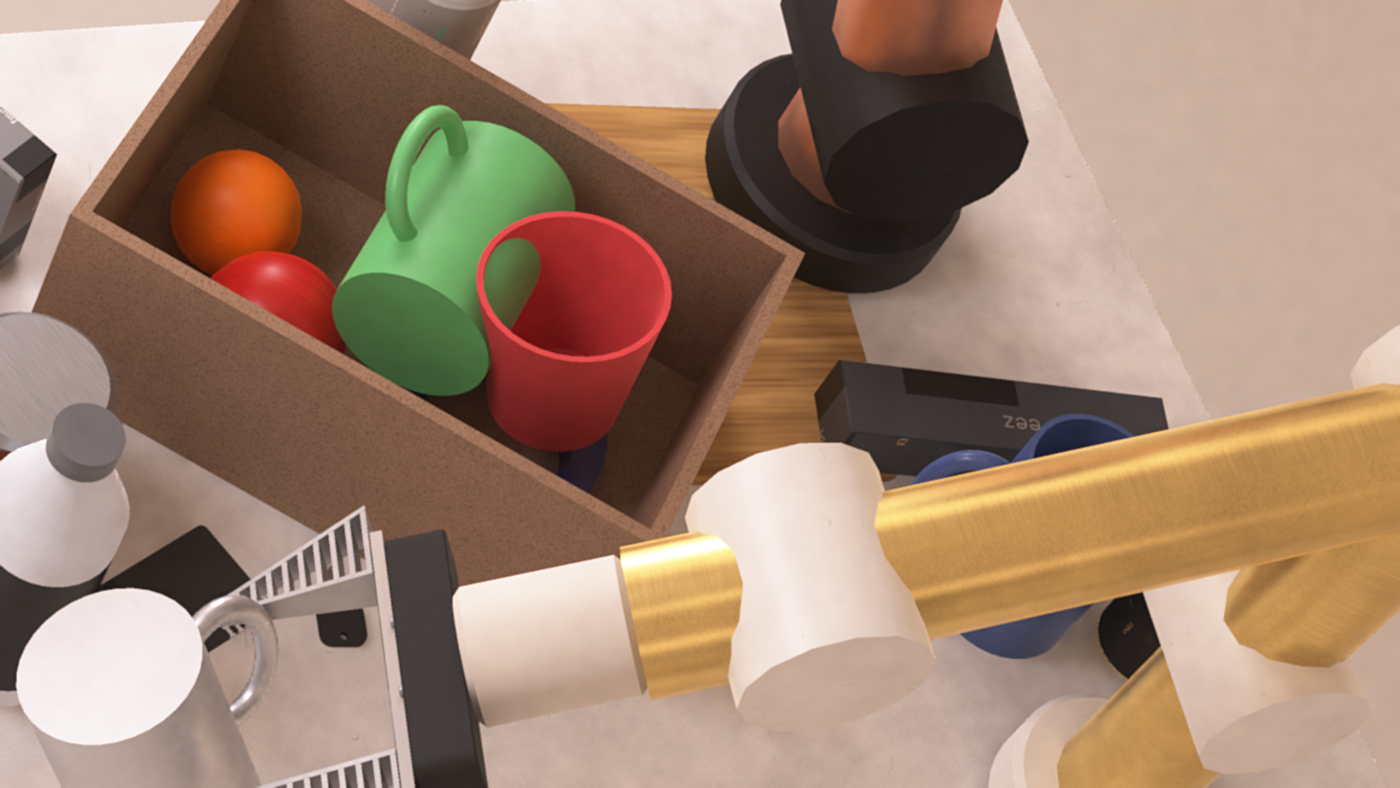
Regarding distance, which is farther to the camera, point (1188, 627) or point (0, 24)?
point (0, 24)

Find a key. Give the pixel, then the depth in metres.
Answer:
(342, 626), 1.607 metres

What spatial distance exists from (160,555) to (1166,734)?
46.9 centimetres

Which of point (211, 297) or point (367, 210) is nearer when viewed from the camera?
point (211, 297)

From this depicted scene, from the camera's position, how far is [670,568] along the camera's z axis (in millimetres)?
1349

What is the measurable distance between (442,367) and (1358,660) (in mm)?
1445

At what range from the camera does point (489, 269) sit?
5.233 feet

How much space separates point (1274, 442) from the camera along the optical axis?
1391 millimetres

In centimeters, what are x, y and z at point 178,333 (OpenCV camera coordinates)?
(-23.5, -2.7, 156.2)

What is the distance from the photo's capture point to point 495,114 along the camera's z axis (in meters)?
1.674

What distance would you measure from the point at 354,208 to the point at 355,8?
0.124m

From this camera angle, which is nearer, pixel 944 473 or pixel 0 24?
pixel 944 473

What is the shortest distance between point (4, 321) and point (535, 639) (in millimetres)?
310

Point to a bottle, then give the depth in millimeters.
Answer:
[57, 526], 1416 millimeters

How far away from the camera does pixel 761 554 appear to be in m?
1.342

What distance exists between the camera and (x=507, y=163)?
1627 mm

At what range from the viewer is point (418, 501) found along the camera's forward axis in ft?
5.207

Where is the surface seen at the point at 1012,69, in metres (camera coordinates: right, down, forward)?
(0.178, -0.185, 1.977)

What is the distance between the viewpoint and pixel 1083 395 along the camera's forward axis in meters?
1.812
